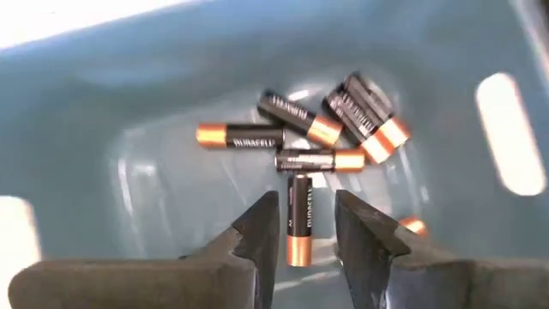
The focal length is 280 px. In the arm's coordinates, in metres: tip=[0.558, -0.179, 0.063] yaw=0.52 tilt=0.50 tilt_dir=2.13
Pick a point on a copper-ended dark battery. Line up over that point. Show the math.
Copper-ended dark battery: at (298, 218)
Spot straight below the gripper: (298, 201)
Error right in the picture ≈ 0.000 m
Error up in the picture ≈ -0.009 m
Picture right, in the arm's axes = (cos(yaw), sin(yaw)) = (cos(0.52), sin(0.52)) = (0.868, 0.497)
Picture up, in the arm's axes = (-sin(yaw), cos(yaw)) = (-0.497, 0.868)
Move = error right · picture right + error up · picture up = 0.000 · (0.868, 0.497) + (-0.009) · (-0.497, 0.868) = (0.004, -0.008) m
New position = tip + move = (0.558, -0.179) + (0.004, -0.008) = (0.562, -0.187) m
Distance to move = √(0.004² + (-0.008)²) = 0.009 m
Lined up before the move (within 0.02 m)? 0.009 < 0.02, so yes
